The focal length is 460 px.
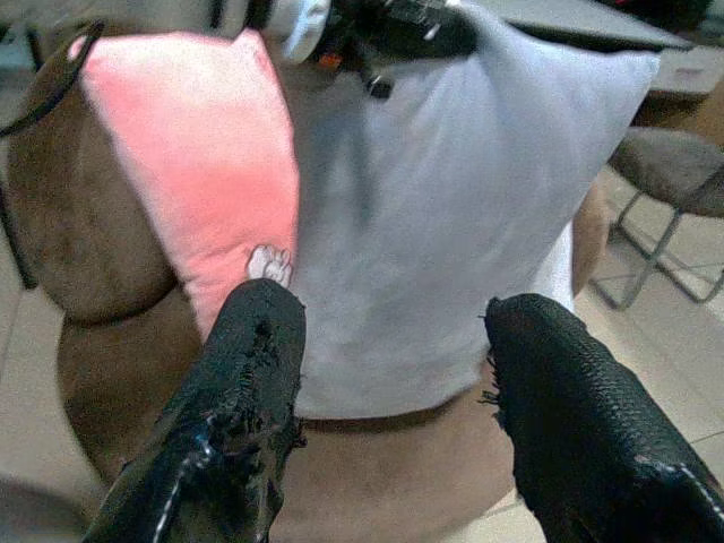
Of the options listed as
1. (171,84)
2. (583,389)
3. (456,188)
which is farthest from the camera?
(171,84)

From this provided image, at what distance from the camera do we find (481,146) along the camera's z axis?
375 millimetres

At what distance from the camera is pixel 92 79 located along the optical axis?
480mm

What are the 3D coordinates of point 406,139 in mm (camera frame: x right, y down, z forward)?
(35, -97, 350)

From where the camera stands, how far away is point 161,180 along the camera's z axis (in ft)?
1.668

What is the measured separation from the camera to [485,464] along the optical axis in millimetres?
590

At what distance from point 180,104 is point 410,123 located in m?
0.308

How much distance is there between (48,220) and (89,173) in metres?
0.071

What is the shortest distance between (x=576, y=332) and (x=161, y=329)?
561mm

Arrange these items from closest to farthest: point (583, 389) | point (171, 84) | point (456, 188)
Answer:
point (583, 389) < point (456, 188) < point (171, 84)

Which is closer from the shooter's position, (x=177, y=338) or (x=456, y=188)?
(x=456, y=188)

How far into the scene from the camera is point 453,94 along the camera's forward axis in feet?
1.130

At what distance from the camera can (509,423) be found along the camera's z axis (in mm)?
90

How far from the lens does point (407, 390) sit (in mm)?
551

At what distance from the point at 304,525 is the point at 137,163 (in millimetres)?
439

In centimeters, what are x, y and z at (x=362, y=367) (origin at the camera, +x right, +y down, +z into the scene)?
(0.2, 10.8, 49.9)

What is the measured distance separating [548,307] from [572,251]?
2.310 feet

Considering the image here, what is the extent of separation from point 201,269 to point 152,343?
0.113m

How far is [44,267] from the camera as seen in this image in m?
0.526

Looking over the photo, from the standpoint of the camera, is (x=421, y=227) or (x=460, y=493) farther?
(x=460, y=493)

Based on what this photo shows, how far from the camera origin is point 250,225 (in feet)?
1.878

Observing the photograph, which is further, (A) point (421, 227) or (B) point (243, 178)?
(B) point (243, 178)

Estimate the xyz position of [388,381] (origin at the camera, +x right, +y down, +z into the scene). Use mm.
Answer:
(32, 131, 527)
